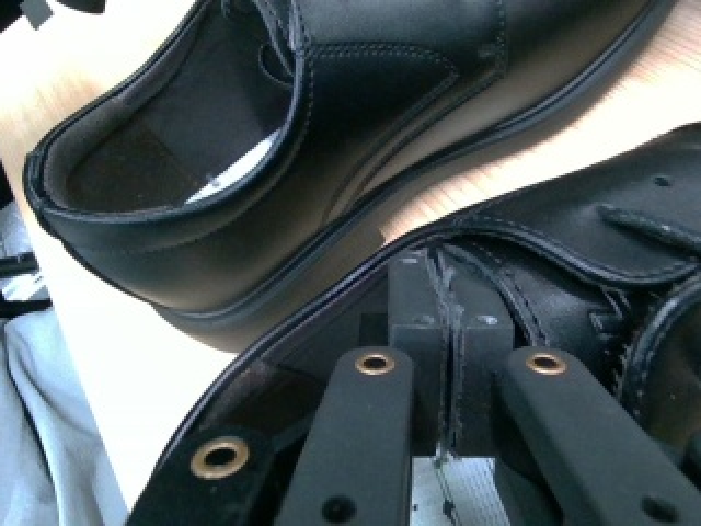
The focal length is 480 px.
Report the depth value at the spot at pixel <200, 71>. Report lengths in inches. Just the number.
7.2
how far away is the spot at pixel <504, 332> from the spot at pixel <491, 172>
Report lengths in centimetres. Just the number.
14.0
